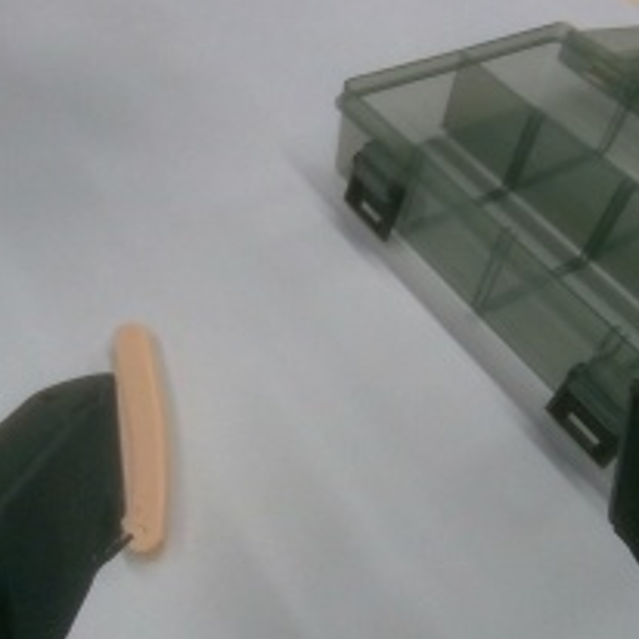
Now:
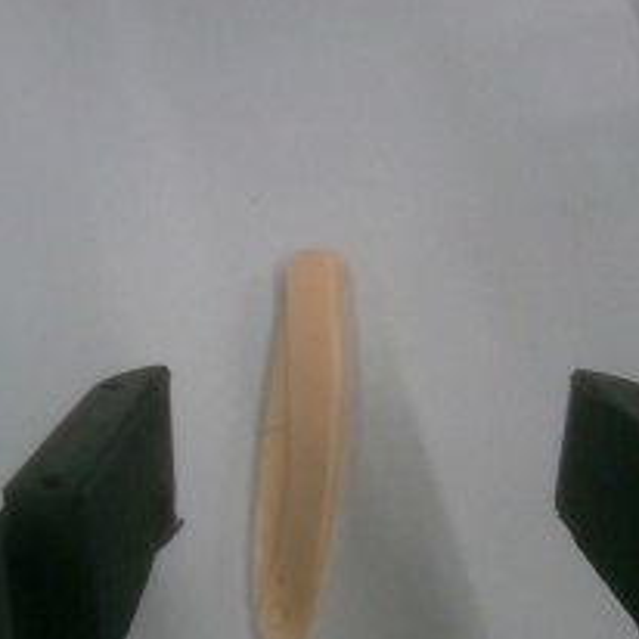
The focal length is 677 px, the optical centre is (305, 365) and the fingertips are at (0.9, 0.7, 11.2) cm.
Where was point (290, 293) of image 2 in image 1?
[116, 347]
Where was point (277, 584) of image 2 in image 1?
[136, 513]
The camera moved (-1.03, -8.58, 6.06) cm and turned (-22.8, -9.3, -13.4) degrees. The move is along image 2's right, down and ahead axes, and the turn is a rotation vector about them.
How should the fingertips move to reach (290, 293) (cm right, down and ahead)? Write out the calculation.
Same point in image 1: (116, 347)
Lens distortion: small
Corrected for the turn = (116, 347) rotated by (22.8, 9.3, 13.4) degrees = (260, 31)
Parallax in y = 31 - 293 = -262 px
Pixels from centre = 31 - 365 = -334 px
Depth = (focal length * move down - pixels from centre * move ahead) / parallax = (677 * (-8.58) - (-334) * 6.06) / (-262) = (-5808.66 - (-2024.04)) / (-262) = -3784.62 / (-262) = 14.4 cm
Right of the camera = (x - centre x) * depth / focal length = (290 - 305) * 14.4 / 677 = -0.3 cm
Down from the camera = (y - centre y) * depth / focal length = (293 - 365) * 14.4 / 677 = -1.5 cm
Offset = (right, down, depth) - fingertips = (-0.3, -1.5, 14.4) - (0.9, 0.7, 11.2) = (-1.2, -2.2, 3.2) cm
Is that point where the fingertips would close? no
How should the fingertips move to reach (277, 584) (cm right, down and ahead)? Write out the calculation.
Same point in image 1: (136, 513)
Lens distortion: small
Corrected for the turn = (136, 513) rotated by (22.8, 9.3, 13.4) degrees = (252, 212)
Parallax in y = 212 - 584 = -372 px
Pixels from centre = 212 - 365 = -153 px
Depth = (focal length * move down - pixels from centre * move ahead) / parallax = (677 * (-8.58) - (-153) * 6.06) / (-372) = (-5808.66 - (-927.18)) / (-372) = -4881.48 / (-372) = 13.1 cm
Right of the camera = (x - centre x) * depth / focal length = (277 - 305) * 13.1 / 677 = -0.5 cm
Down from the camera = (y - centre y) * depth / focal length = (584 - 365) * 13.1 / 677 = 4.2 cm
Offset = (right, down, depth) - fingertips = (-0.5, 4.2, 13.1) - (0.9, 0.7, 11.2) = (-1.4, 3.5, 1.9) cm
Is that point where the fingertips would close? no
